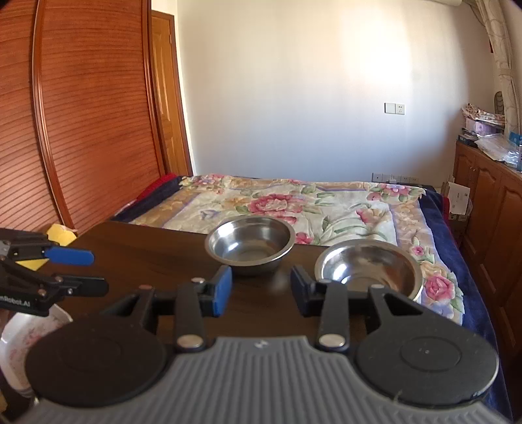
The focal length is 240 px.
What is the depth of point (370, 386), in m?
0.039
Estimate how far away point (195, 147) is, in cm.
234.6
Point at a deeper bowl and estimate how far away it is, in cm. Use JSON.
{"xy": [250, 244], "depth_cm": 38.3}
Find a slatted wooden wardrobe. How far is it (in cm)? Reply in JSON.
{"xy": [82, 114], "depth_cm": 78.2}
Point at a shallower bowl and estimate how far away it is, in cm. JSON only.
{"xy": [367, 269], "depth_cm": 28.8}
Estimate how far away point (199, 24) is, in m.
1.718
